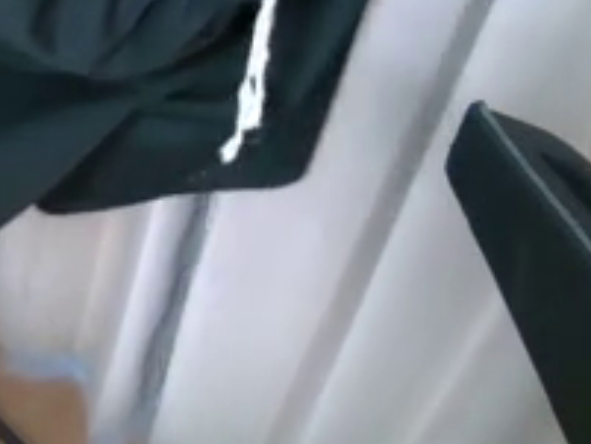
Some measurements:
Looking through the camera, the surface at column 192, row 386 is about 123.0 centimeters away.
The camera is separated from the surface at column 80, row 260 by 120.2 centimeters.
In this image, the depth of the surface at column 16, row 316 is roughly 132.1 centimeters.
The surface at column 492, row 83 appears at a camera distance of 74.7 centimeters.
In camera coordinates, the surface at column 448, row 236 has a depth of 86.4 centimeters.
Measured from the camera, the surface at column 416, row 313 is 95.0 centimeters away.
